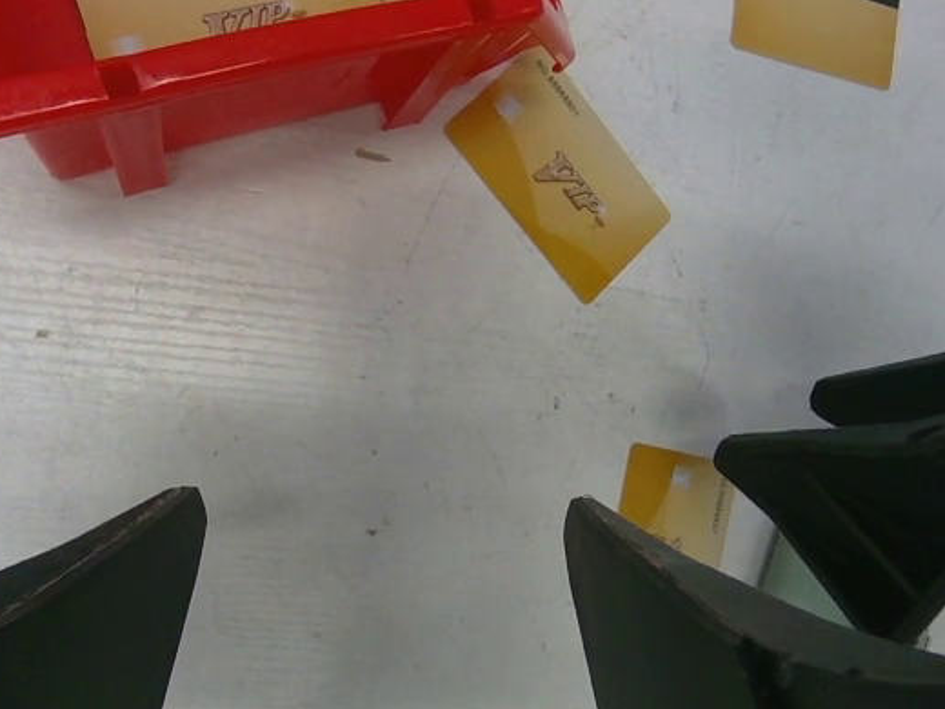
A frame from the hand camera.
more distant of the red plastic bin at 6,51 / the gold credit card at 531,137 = The gold credit card
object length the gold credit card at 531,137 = 8.4 centimetres
